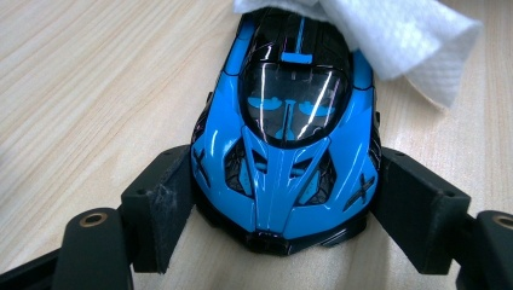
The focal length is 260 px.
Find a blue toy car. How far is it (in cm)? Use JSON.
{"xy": [286, 148], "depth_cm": 8.2}
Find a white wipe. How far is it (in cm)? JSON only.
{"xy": [414, 38], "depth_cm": 9.2}
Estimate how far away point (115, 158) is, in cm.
12.0
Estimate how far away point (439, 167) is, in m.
0.109
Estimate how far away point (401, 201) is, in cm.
7.4
